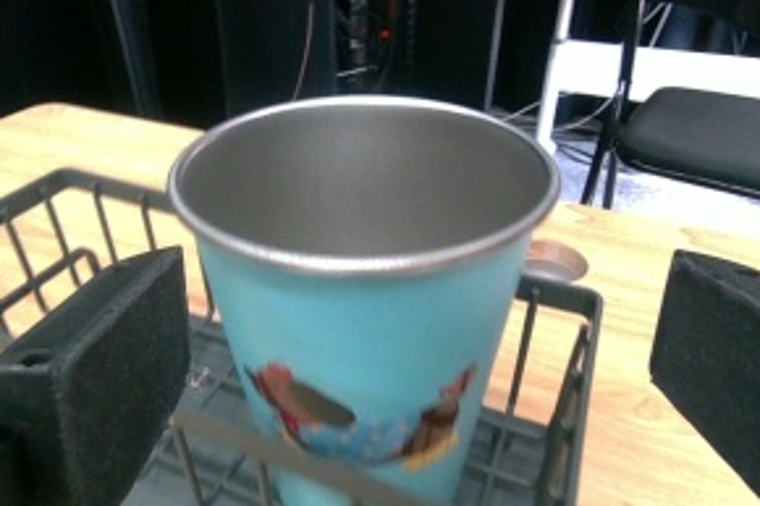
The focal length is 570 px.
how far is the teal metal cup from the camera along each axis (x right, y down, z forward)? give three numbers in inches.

(0.0, -0.6, 6.8)

